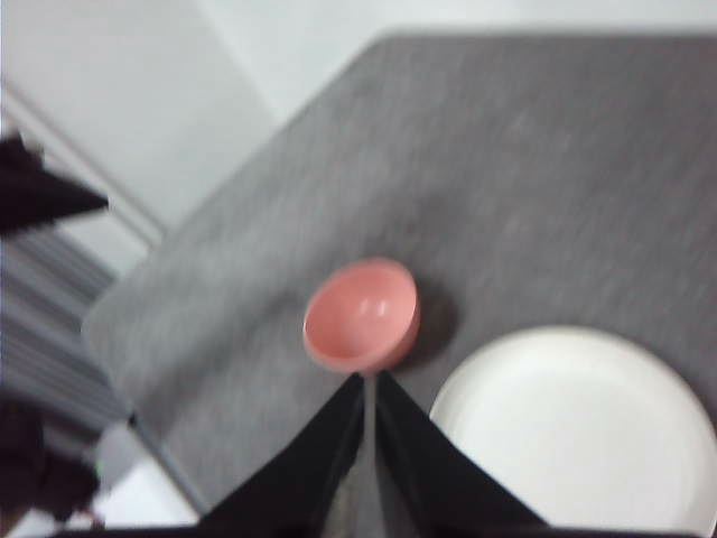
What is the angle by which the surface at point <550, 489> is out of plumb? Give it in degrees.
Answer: 88
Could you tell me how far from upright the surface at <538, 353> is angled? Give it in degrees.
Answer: 64
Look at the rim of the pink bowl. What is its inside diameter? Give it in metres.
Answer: 0.108
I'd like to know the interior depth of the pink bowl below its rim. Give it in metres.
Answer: 0.050
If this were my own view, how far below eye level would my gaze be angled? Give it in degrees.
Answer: 43
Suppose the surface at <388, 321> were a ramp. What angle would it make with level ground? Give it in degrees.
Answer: 17
